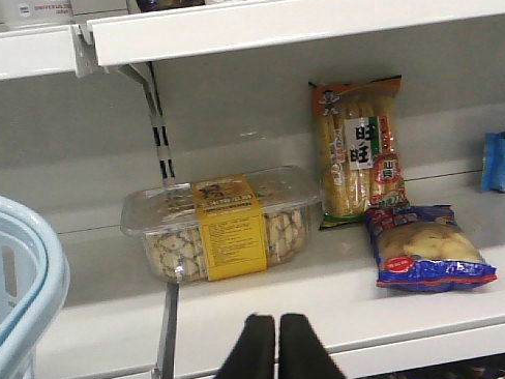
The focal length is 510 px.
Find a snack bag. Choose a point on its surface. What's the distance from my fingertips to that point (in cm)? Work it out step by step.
Where the fingertips would meet: pixel (276, 350), depth ≈ 12.0 cm
Snack bag: pixel (359, 159), depth ≈ 70.8 cm
Forward = object depth − fingertip depth = 70.8 − 12.0 = 58.8 cm
Right of the fingertips ≈ 11.5 cm
Down from the fingertips ≈ -11.7 cm
Total distance = √(forward² + right² + down²) = √(58.8² + 11.5² + (-11.7)²) = 61.0 cm
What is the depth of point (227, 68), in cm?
71.5
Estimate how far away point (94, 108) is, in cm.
71.7
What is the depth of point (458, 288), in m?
0.526
